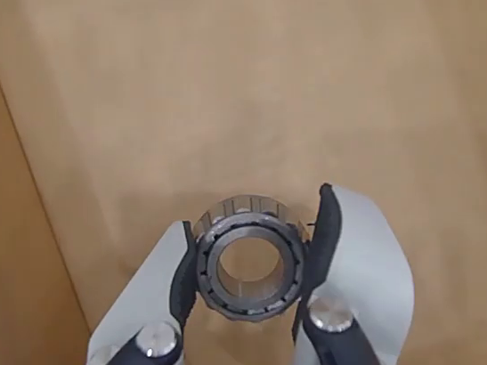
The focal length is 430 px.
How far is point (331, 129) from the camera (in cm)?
16.2
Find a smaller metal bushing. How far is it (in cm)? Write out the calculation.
Location: (246, 215)
Endpoints: (249, 195), (249, 320)
Span in the image = 320 − 195 = 125 px
Physical span ≈ 3.7 cm
Depth = focal length × physical span ÷ span in the image = 430 × 3.7 ÷ 125 = 12.7 cm
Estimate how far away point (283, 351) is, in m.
0.168
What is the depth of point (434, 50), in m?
0.157
